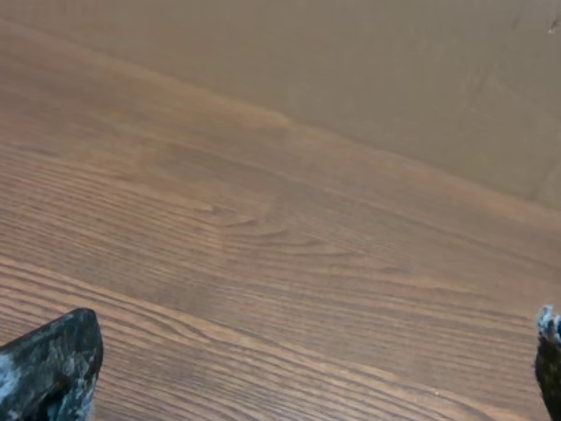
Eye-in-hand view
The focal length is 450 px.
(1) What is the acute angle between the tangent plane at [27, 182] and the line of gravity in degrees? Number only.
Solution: 90
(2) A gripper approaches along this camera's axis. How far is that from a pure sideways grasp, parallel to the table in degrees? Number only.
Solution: 35
